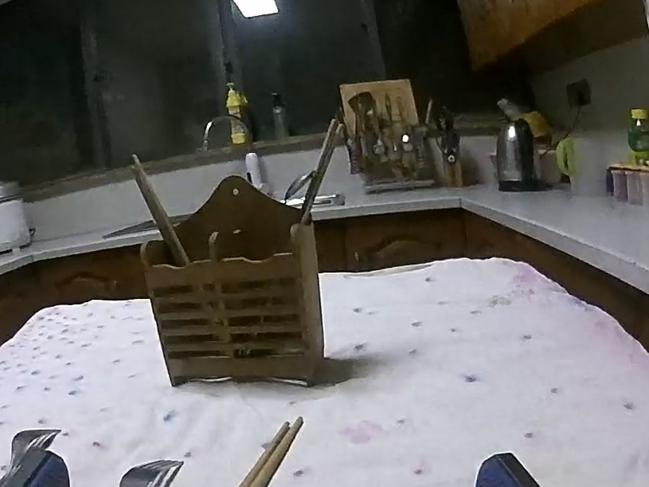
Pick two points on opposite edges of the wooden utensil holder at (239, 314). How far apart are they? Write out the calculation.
Actual size ~ 19.5 cm
Opposite edges: (223, 180), (238, 378)
Size in pixels = sqrt((238 - 223)**2 + (378 - 180)**2) = 199 px
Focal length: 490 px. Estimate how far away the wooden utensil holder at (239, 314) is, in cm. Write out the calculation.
Distance from the camera = focal length * actual size / size in pixels = 490 * 19.5 / 199 = 48.0 cm
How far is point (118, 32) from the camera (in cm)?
204.8
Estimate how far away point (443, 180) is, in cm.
177.4
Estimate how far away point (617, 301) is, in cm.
51.6
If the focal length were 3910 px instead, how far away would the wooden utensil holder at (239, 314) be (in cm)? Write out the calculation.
Distance from the camera = focal length * actual size / size in pixels = 3910 * 19.5 / 199 = 383.1 cm
